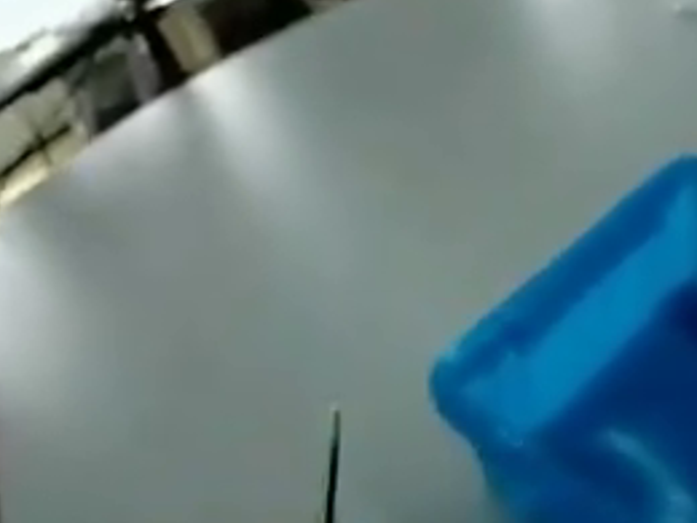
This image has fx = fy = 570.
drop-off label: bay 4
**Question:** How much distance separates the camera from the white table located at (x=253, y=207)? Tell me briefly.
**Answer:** I'd estimate 14 in.

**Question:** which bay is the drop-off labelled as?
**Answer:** bay 4

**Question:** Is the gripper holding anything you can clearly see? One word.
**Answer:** No

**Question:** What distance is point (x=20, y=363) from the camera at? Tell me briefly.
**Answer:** Somewhere near 12 in.

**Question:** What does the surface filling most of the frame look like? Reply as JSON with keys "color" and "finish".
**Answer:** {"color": "grey", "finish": "smooth, slightly shiny"}

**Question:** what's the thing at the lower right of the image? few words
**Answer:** blue plastic bin or tray

